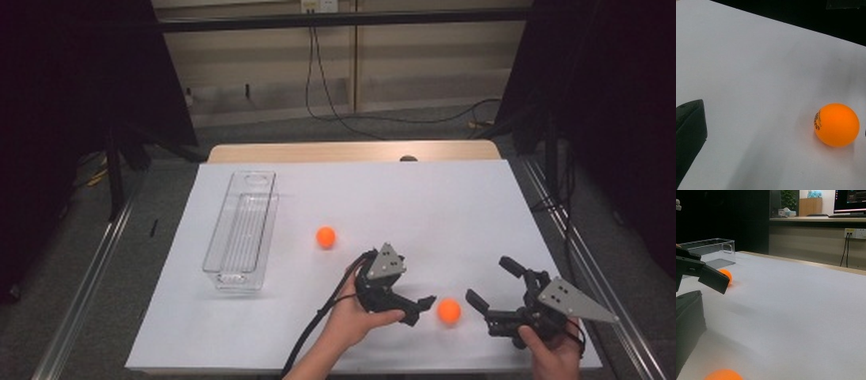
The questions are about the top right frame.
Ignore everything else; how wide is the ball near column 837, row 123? 3.8 cm
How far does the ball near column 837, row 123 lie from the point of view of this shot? 14.5 cm
